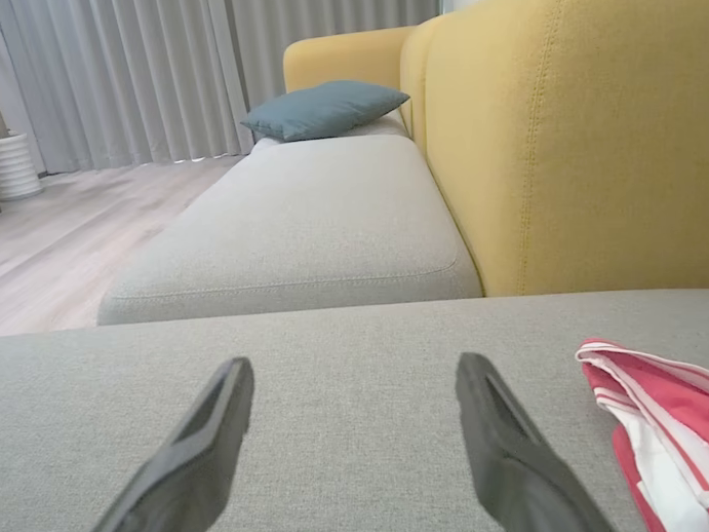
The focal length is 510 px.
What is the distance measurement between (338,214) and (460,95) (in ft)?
1.007

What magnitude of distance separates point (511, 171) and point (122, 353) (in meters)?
0.465

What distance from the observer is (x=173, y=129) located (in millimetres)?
3808

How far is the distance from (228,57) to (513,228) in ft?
11.347

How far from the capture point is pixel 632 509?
24.8 cm

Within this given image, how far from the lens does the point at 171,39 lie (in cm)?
359.5

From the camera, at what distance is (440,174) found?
1157 millimetres

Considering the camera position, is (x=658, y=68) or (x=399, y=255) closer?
(x=658, y=68)

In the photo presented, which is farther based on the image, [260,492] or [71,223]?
[71,223]

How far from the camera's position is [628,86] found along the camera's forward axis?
0.529 meters

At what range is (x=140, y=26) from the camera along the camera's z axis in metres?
3.571

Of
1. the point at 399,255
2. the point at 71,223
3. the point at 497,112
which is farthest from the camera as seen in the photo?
the point at 71,223

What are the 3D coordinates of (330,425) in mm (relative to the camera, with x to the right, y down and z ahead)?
(-16, 106, 326)

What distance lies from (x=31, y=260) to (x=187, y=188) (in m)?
1.107

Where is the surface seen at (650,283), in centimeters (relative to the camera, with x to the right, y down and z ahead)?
(34.9, 2.2, 60.0)

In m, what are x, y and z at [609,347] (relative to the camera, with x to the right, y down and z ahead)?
(0.154, 0.049, 0.301)

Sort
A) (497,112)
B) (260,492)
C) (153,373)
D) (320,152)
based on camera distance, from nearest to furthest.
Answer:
(260,492) → (153,373) → (497,112) → (320,152)

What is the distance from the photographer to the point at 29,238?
2306mm

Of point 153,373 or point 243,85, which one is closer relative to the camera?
point 153,373

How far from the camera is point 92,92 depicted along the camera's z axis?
147.30 inches

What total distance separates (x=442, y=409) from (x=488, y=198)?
41.5 centimetres

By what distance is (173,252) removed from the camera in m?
0.785

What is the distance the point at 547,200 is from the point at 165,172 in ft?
10.903
